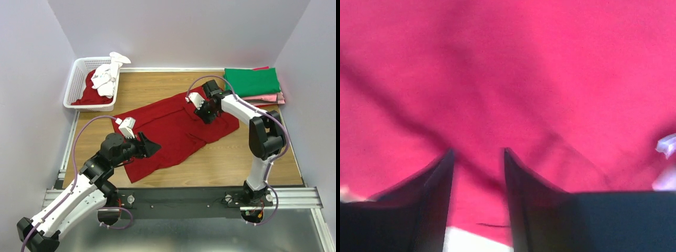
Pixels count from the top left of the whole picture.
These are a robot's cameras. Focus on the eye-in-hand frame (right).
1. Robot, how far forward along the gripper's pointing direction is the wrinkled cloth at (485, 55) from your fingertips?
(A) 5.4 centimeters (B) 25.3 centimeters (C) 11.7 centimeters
(A)
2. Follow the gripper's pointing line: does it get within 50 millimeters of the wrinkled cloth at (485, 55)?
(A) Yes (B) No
(A)
